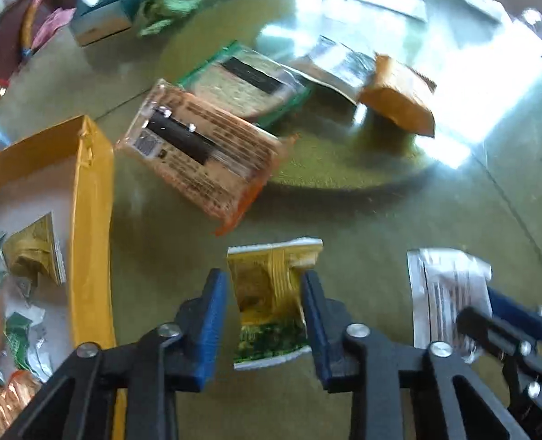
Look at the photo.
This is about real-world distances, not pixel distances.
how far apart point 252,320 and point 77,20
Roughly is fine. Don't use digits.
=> Thirty-nine centimetres.
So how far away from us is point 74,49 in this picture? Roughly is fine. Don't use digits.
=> Twenty-seven centimetres.
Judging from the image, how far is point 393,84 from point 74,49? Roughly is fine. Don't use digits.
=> Forty centimetres.
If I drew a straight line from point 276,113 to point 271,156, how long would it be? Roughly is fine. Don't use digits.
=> Five centimetres.
